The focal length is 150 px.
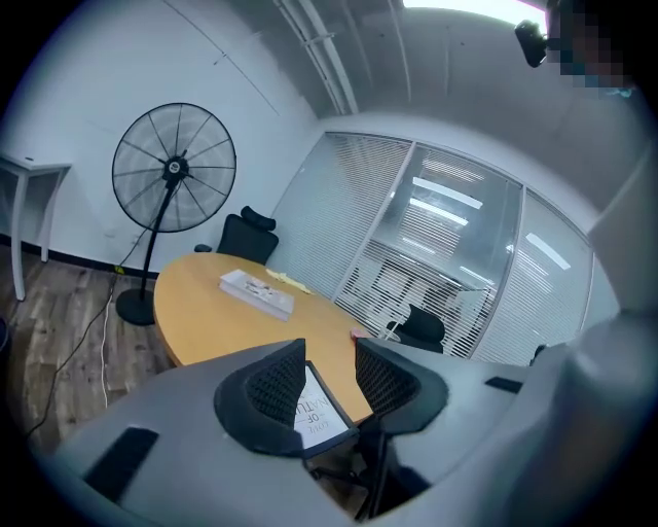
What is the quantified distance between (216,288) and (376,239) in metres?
1.09

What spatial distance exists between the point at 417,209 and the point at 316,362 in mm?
1246

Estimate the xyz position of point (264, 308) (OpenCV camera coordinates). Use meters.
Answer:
(-0.225, 0.155, 0.496)

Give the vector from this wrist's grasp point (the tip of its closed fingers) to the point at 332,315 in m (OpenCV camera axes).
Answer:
(0.004, 0.243, 0.735)

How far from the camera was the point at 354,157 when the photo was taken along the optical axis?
140.4 cm

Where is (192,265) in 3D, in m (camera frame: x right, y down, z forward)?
(-0.516, 0.008, 0.470)

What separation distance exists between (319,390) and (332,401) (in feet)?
0.12

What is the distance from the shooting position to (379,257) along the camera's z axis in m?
1.16

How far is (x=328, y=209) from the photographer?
138.8cm

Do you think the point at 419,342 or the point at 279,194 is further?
the point at 279,194

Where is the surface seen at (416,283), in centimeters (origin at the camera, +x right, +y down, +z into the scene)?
(61.9, 14.9, 102.3)

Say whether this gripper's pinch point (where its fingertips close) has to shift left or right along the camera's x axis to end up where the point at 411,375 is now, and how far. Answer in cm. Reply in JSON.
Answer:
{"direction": "right", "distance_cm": 2.3}

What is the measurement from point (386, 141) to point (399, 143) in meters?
0.14

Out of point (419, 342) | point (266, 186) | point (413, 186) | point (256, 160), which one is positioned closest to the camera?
point (419, 342)

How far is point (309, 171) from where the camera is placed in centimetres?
158.7

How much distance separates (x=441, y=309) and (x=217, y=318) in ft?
4.03

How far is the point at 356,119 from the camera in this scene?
58.34 inches

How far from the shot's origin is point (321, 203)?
1433 mm

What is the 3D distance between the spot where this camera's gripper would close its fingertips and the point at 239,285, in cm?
49.8

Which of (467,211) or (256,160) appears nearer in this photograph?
(467,211)

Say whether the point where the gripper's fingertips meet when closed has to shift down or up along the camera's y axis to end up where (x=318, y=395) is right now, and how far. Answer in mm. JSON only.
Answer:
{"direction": "down", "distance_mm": 226}

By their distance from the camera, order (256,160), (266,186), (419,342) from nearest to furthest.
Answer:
(419,342)
(256,160)
(266,186)

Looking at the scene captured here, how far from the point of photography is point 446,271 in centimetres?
95.5

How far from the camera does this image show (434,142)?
1.08 metres

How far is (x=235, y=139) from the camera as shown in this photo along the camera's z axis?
43.61 inches

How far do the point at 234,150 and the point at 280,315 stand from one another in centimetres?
108.1
